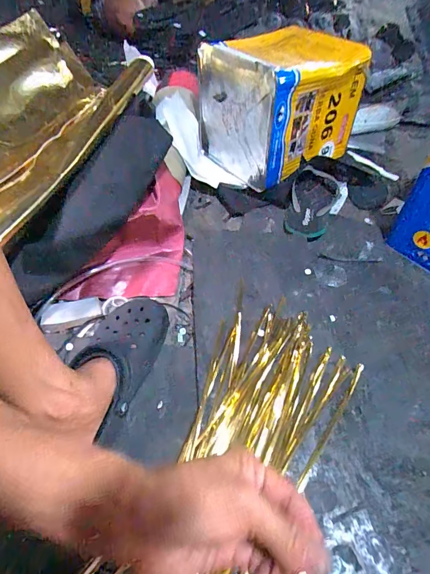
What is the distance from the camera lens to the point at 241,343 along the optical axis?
566 mm

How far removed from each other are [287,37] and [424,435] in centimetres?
80.6

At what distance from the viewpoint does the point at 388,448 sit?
49.4cm

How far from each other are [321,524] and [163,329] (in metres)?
0.341

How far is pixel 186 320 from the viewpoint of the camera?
61.7 centimetres

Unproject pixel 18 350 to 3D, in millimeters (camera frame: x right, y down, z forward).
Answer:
(-217, 70, 393)

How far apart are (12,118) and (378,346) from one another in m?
0.841

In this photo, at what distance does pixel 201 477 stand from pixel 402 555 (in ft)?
1.189

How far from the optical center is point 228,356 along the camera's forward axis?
55.6cm

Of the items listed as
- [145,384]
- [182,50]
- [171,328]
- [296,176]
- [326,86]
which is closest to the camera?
[145,384]

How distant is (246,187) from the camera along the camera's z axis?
78.8 centimetres

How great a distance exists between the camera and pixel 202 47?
0.726 m

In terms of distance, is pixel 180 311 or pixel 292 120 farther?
pixel 292 120

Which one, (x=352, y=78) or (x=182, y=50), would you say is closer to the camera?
(x=352, y=78)

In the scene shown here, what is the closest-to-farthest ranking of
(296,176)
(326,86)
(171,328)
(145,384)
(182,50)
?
(145,384), (171,328), (326,86), (296,176), (182,50)

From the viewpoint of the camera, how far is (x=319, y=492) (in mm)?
460

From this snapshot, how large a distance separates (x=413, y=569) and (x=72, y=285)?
634mm

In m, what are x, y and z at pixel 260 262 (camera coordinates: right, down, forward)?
(0.085, -0.047, 0.675)

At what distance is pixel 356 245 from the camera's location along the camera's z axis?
2.317ft

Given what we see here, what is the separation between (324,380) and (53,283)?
48.8 cm

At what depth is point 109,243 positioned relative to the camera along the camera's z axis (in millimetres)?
682

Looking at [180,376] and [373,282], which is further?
[373,282]

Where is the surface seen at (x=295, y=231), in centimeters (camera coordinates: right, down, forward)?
(16.3, -11.2, 71.9)
